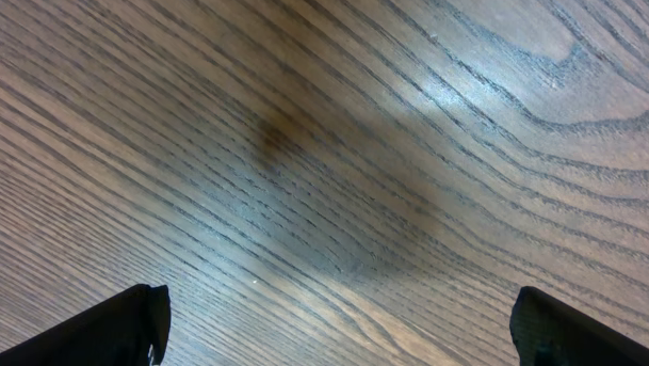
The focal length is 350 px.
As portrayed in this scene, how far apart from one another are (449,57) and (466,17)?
0.041 ft

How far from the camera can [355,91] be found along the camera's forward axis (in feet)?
0.392

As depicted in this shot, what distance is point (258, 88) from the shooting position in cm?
12.1

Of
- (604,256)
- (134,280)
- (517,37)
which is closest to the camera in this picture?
(517,37)

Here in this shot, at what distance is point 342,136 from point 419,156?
0.095 feet

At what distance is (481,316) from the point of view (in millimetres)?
150

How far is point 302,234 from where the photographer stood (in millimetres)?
141

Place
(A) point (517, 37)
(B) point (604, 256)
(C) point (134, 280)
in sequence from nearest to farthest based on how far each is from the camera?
(A) point (517, 37) < (B) point (604, 256) < (C) point (134, 280)

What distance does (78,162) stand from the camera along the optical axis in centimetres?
13.7

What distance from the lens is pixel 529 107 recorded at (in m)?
0.117

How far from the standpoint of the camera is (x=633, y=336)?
148mm

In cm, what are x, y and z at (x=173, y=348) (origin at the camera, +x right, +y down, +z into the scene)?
(-7.4, 8.1, 16.9)

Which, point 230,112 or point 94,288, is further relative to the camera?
point 94,288

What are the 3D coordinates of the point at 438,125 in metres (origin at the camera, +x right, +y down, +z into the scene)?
(0.040, -0.020, 0.122)

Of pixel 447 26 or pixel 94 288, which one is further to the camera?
pixel 94 288

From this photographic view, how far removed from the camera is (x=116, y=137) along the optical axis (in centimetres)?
13.2

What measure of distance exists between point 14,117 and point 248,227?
9.8cm

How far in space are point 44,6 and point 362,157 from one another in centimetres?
12.0

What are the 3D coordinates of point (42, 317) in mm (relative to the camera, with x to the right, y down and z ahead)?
(-137, 65, 168)

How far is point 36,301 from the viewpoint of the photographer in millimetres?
164

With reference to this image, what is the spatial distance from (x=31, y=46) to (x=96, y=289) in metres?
0.104

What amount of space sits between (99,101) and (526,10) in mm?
150

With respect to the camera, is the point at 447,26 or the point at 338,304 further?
the point at 338,304
